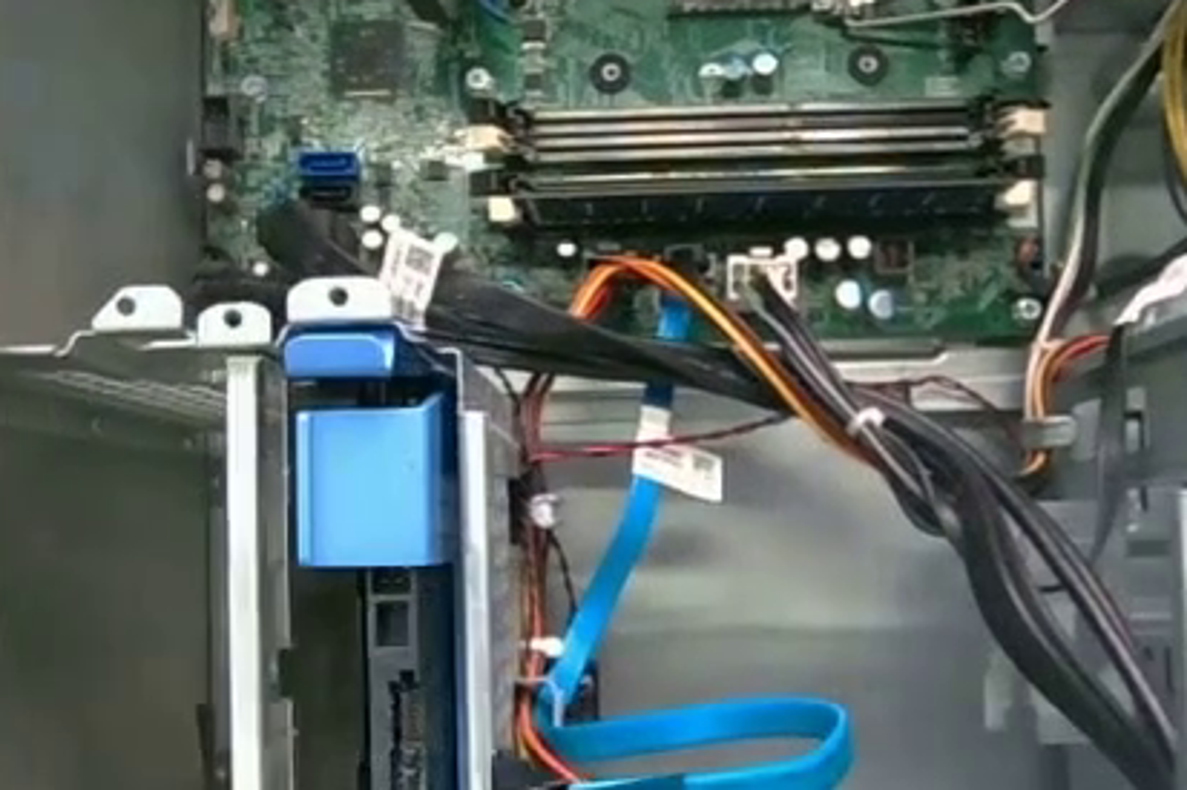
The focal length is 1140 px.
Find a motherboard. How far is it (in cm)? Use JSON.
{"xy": [544, 27], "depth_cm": 33.4}
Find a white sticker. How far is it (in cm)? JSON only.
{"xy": [691, 472], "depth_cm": 28.7}
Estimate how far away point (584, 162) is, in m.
0.320
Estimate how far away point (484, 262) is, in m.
0.331
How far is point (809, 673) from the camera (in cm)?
34.5
